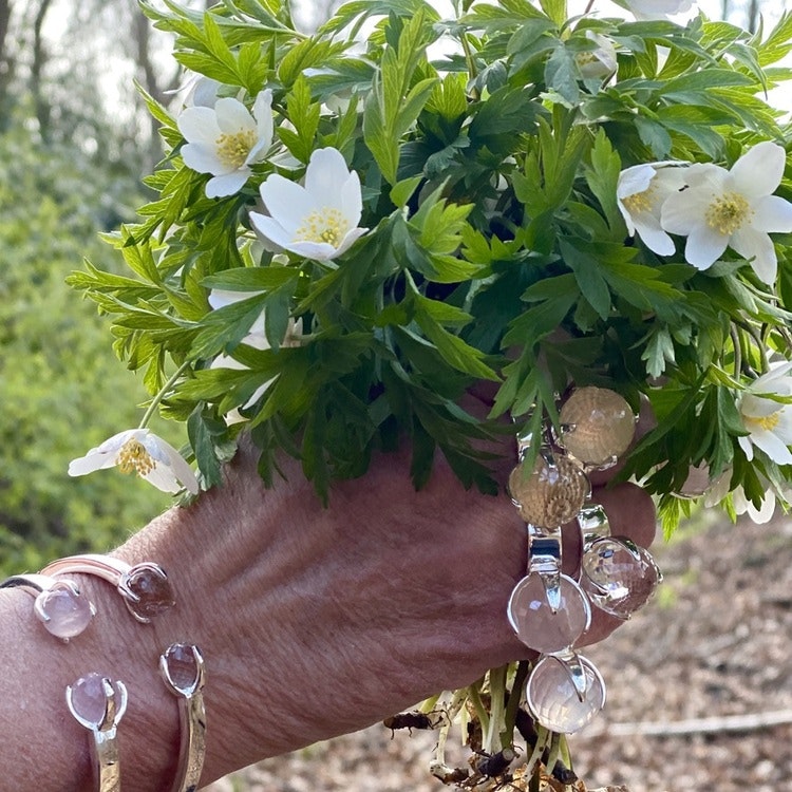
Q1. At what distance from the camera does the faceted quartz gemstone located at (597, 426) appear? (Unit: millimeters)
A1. ~380 millimeters

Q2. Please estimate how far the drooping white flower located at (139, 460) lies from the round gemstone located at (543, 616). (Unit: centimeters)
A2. ~11.3 centimeters

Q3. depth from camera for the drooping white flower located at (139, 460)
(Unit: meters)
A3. ~0.406 meters

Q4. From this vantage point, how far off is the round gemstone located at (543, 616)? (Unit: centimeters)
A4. ~38.9 centimeters

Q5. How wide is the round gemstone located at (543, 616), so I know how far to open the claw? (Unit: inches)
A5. ~0.8 inches

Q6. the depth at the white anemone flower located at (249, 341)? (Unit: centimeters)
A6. ~36.1 centimeters

